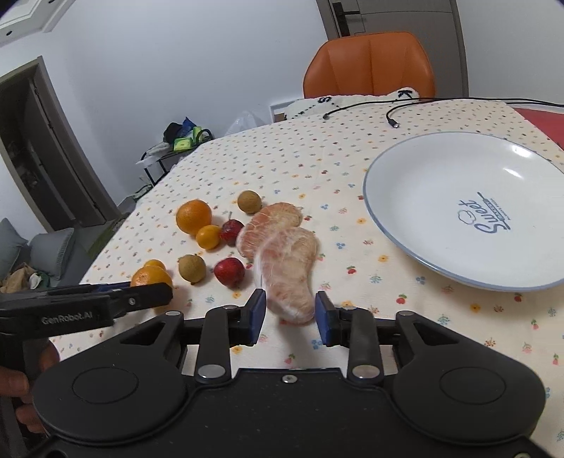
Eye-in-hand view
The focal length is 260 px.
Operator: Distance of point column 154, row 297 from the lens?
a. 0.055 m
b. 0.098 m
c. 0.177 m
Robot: c
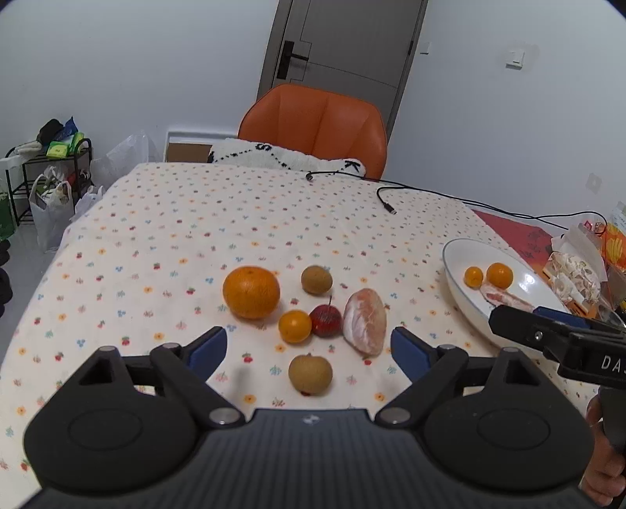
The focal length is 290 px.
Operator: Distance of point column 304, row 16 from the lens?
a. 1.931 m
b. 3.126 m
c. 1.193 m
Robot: c
